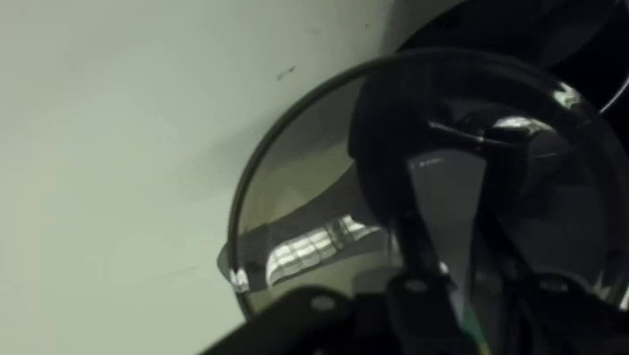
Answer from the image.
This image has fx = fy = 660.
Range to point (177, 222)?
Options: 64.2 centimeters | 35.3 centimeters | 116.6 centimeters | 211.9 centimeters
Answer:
35.3 centimeters
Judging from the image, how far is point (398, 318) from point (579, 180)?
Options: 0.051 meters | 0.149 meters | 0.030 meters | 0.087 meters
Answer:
0.087 meters
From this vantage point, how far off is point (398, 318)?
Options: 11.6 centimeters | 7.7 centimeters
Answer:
11.6 centimeters
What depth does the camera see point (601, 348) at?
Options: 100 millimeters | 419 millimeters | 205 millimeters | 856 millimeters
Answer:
100 millimeters
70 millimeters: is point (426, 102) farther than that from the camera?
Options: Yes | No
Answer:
Yes
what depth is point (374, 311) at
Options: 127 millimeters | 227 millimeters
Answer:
127 millimeters
